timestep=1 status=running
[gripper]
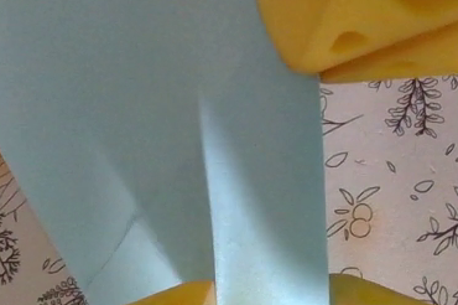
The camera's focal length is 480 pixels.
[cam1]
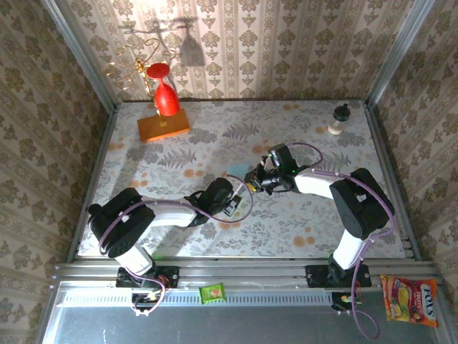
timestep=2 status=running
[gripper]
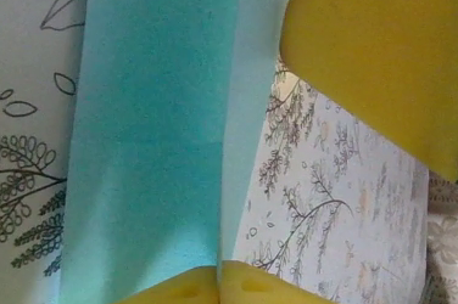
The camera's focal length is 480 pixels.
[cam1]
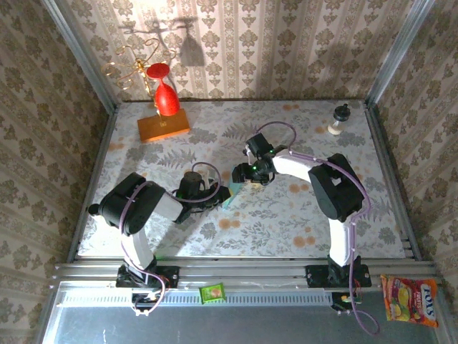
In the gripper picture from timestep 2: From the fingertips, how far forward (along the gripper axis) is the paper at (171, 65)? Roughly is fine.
3 cm
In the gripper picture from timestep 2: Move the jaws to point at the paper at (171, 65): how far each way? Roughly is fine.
Left: 1 cm; up: 4 cm
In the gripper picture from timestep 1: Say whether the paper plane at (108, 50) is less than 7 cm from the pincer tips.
No
